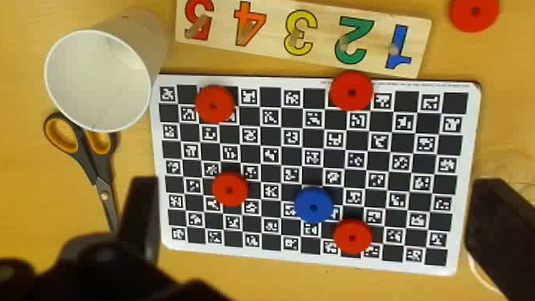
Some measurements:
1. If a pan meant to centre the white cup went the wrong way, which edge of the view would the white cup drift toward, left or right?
left
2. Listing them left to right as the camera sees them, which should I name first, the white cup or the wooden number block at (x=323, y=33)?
the white cup
